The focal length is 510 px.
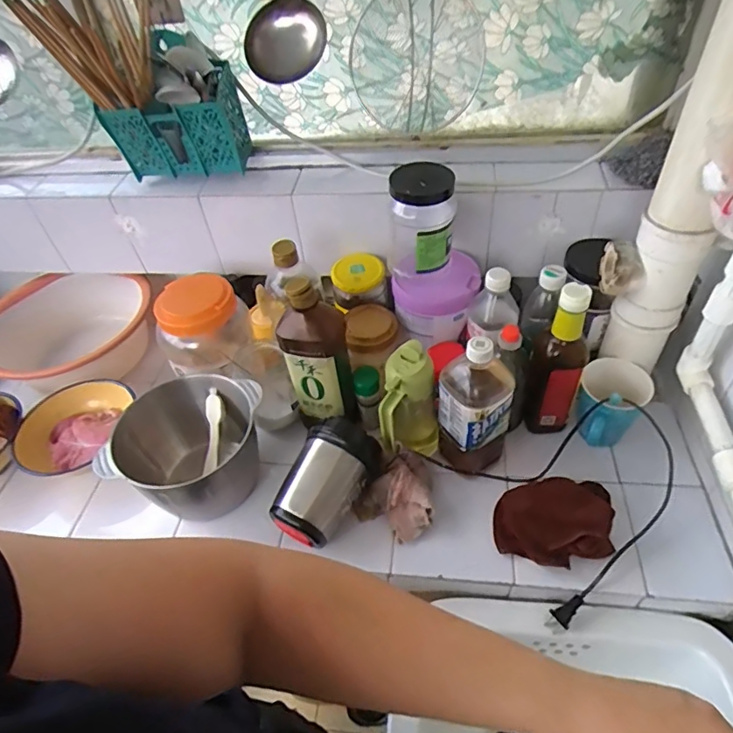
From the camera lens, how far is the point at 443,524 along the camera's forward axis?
0.676m

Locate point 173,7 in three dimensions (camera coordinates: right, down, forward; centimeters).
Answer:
(-27.2, -50.7, 72.1)

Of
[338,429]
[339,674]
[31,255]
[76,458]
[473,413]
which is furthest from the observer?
[31,255]

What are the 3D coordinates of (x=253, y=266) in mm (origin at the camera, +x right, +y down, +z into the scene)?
(-214, -189, 963)

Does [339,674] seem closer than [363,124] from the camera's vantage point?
Yes

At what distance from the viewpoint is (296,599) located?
295 mm

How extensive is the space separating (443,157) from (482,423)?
41.8cm

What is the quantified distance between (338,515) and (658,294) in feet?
1.580

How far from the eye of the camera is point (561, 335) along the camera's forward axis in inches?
25.38

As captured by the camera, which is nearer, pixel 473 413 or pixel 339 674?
pixel 339 674

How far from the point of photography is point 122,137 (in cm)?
75.6

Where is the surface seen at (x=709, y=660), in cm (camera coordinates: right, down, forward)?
(38.4, 32.9, 57.1)

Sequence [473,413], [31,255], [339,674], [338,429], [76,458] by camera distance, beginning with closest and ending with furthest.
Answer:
[339,674] → [473,413] → [338,429] → [76,458] → [31,255]

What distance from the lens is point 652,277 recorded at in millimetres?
617

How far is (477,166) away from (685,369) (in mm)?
400

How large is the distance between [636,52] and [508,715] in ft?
2.528

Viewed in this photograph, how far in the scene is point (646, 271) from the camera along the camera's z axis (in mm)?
612

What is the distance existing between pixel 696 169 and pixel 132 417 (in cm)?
72.1

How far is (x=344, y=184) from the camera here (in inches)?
31.94

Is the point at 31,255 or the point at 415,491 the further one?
the point at 31,255

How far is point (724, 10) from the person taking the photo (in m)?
0.450

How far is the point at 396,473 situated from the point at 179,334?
37.3cm

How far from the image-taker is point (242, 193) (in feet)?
2.590
